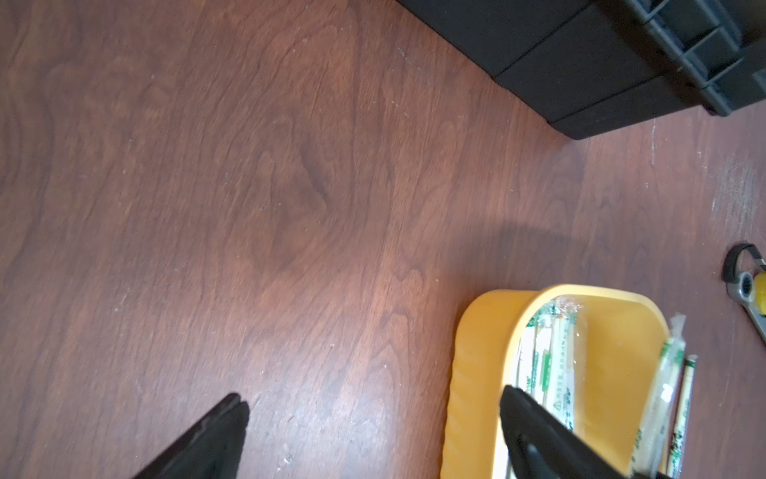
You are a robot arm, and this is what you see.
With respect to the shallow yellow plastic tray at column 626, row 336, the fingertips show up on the left side of the frame.
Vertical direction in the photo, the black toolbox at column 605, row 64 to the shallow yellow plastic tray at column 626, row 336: down.
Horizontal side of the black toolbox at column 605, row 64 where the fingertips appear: left
